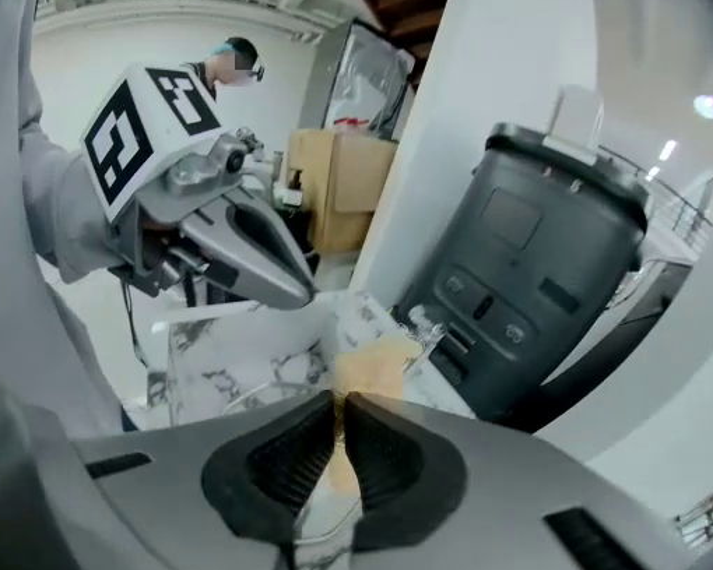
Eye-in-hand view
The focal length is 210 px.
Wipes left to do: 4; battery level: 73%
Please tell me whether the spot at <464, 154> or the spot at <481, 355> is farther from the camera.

the spot at <464, 154>

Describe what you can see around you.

My gripper's dark jaws are at the bottom of the view, closed near a pale yellowish item, with a white marbled surface beyond it. A second hand-held gripper with black-and-white markers reaches in from the left, and a large dark grey appliance stands on the right. In the background there are cardboard boxes and a person wearing a dark cap.

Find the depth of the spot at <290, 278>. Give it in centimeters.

14.4 cm

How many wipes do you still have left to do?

I have 4 wipes left to do.

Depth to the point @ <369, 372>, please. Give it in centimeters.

11.4 cm

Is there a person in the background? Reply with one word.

Yes

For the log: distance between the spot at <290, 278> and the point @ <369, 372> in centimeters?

8.2 cm

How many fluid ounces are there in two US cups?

There are 16 US fluid ounces in two US cups.

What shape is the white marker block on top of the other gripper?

Like a cube

